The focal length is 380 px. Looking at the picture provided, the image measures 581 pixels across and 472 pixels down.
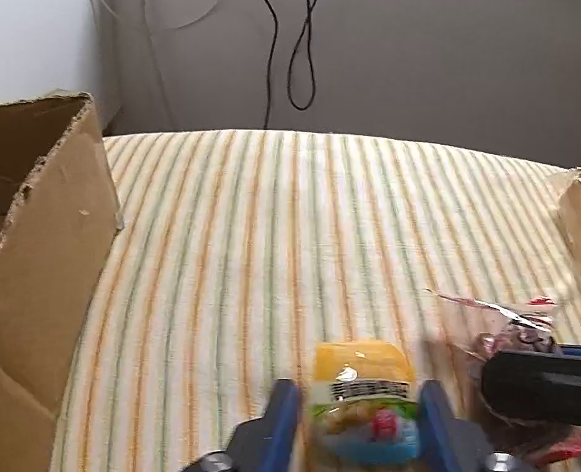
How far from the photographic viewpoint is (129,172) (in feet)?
0.636

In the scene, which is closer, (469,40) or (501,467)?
(501,467)

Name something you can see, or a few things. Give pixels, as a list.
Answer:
- open cardboard box (26, 278)

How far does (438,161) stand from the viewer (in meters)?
0.211

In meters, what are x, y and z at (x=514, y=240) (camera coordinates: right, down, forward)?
(0.113, -0.001, 0.169)

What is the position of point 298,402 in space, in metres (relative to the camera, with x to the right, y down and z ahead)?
(0.001, 0.049, 0.105)

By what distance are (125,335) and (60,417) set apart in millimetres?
40

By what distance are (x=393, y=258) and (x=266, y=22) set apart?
42.6 centimetres

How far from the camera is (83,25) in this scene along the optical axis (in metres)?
0.365

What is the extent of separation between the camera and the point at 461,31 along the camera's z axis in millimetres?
433

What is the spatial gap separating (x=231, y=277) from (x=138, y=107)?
0.490 meters

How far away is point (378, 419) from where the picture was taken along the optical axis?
94 mm

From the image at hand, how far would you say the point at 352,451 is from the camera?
0.093 meters

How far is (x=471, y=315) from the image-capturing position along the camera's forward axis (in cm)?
12.1

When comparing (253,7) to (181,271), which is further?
(253,7)

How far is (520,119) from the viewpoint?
519 millimetres

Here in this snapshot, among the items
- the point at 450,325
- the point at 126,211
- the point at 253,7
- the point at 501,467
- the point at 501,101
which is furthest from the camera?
the point at 501,101

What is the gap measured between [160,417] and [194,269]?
61mm
